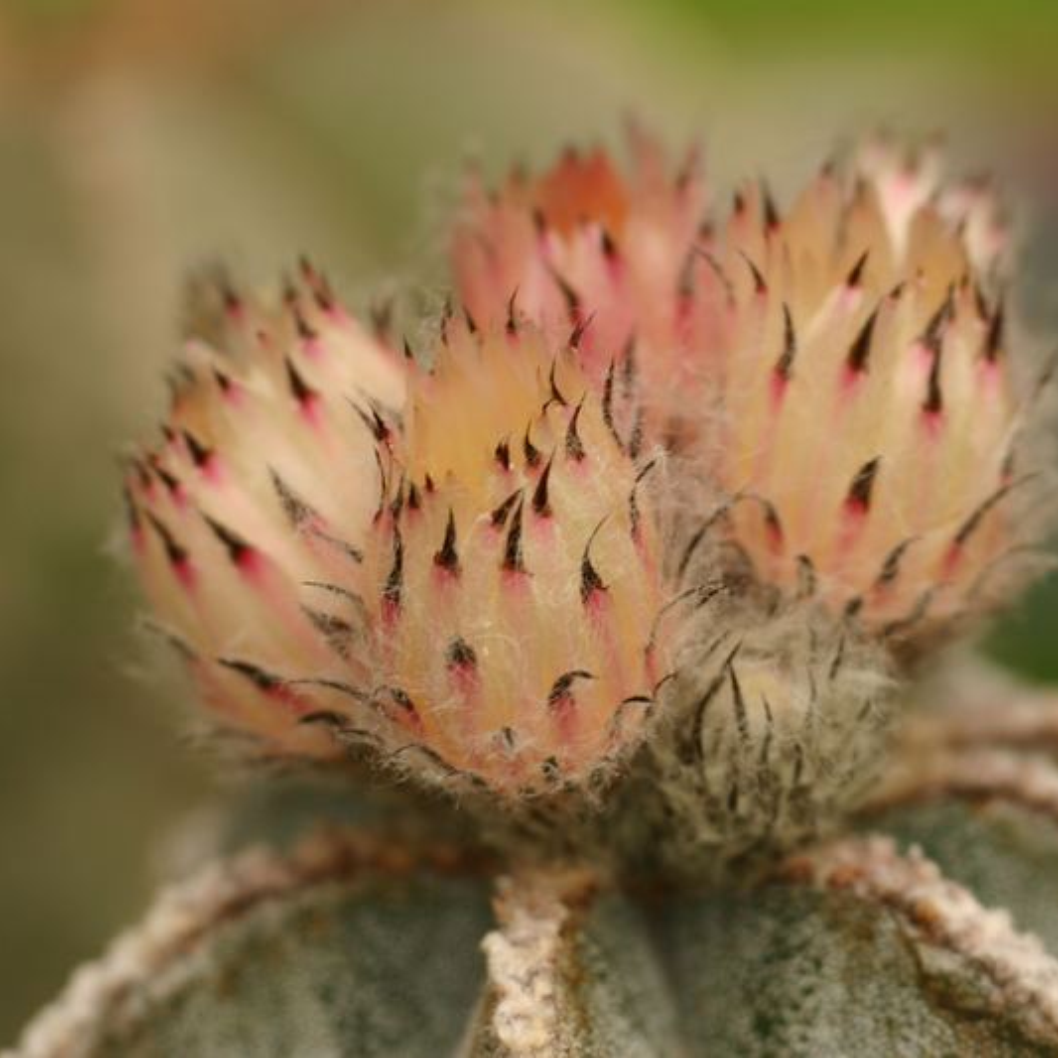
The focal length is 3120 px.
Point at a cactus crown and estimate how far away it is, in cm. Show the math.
Position in the image: (610, 489)
Endpoints: (149, 592), (1047, 378)
Size in the image = √((1047 - 149)² + (592 - 378)²) = 923 px
Physical size ≈ 4.5 cm
Distance = focal length × physical size / size in the image = 3120 × 4.5 / 923 = 15.2 cm
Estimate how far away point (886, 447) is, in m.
0.152
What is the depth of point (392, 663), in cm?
14.4
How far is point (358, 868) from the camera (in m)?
0.165
